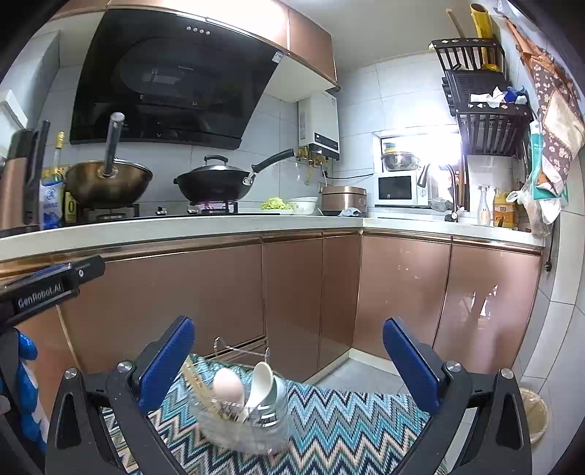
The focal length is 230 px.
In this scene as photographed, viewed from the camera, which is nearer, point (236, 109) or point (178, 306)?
point (178, 306)

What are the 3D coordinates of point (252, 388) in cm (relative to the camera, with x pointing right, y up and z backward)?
(-4.8, -17.7, -25.6)

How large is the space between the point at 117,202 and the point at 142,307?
1.184ft

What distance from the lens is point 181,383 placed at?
1.274 feet

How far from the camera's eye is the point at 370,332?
1082 mm

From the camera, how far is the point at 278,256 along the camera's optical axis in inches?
27.75

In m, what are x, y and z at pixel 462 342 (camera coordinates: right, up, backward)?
(0.777, -0.393, -0.725)

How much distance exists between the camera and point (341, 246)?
0.96 metres

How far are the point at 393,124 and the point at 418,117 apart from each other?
8.45 inches

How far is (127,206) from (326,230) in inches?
29.31

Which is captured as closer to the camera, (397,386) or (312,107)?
(397,386)

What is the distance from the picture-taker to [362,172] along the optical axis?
1.58m

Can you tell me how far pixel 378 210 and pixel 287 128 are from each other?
2.889ft

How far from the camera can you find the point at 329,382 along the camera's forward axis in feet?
3.31

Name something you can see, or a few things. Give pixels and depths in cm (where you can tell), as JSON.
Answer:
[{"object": "wire rack", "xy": [248, 351]}, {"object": "utensil holder", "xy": [252, 428], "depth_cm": 22.3}, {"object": "pale countertop", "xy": [183, 227], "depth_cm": 47.6}, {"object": "pale pink spoon", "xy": [227, 383], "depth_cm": 23.1}, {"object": "zigzag cloth", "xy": [347, 420], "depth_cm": 30.7}, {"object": "black wok", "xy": [216, 181], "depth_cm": 74.2}]

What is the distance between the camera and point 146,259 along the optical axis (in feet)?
1.40

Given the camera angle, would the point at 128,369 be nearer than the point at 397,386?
Yes

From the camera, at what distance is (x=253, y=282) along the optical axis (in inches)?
25.57
